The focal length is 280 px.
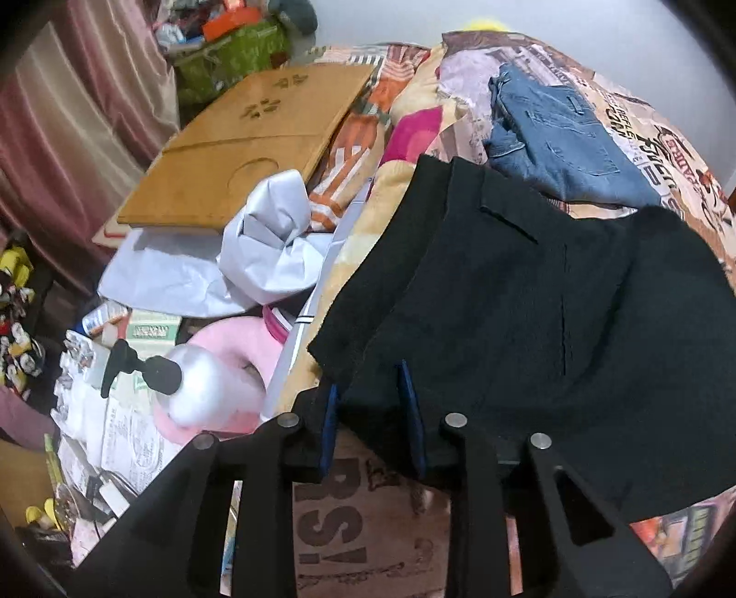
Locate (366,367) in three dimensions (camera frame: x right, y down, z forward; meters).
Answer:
(-0.001, 0.026, 0.102)

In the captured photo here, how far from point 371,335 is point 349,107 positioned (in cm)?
42.7

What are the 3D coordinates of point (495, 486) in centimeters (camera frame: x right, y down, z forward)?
(2.8, 4.3, 4.8)

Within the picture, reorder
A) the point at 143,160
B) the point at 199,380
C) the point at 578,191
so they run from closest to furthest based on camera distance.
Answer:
the point at 199,380 → the point at 578,191 → the point at 143,160

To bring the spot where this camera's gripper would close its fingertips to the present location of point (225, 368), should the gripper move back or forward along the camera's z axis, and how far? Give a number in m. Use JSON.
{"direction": "forward", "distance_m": 0.072}

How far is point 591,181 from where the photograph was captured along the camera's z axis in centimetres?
22.1

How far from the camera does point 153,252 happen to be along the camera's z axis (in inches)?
14.10

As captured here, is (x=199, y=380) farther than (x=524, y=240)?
Yes

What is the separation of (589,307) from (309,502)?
174mm

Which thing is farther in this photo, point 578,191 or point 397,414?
point 578,191

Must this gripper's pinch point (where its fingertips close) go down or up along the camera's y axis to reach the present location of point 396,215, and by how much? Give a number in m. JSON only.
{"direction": "up", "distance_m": 0.076}

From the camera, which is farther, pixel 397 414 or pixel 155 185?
pixel 155 185

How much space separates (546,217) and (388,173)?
0.11 meters

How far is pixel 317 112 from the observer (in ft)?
1.19

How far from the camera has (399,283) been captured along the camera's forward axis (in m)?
0.12

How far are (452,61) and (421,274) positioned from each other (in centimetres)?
53.6

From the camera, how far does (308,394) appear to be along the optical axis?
9.1cm

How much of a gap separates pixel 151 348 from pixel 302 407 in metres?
0.34

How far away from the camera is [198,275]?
13.36 inches

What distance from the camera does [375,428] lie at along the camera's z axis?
0.316 feet

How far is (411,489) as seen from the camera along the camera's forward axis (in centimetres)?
10.3

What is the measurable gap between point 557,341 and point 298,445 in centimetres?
12.6

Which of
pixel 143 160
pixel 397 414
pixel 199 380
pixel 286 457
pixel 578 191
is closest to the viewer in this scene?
pixel 286 457

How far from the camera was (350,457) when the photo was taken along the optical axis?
4.18 inches

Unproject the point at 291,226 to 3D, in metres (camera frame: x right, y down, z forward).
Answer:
(-0.079, -0.071, 0.274)

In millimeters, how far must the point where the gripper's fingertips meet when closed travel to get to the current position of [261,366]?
167

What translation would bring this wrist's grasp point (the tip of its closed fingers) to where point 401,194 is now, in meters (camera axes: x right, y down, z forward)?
(0.019, -0.095, 0.028)
